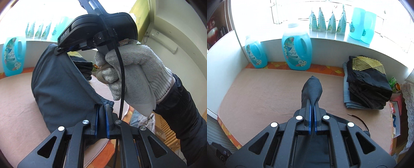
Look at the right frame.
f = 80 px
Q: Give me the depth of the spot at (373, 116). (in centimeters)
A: About 27.7 centimeters.
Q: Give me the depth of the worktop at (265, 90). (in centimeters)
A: About 38.5 centimeters.
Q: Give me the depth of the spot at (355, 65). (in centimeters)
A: About 33.7 centimeters.
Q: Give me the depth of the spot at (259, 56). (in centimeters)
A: About 46.1 centimeters.
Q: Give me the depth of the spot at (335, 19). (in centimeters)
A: About 38.3 centimeters.
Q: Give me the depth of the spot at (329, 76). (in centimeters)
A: About 43.5 centimeters.
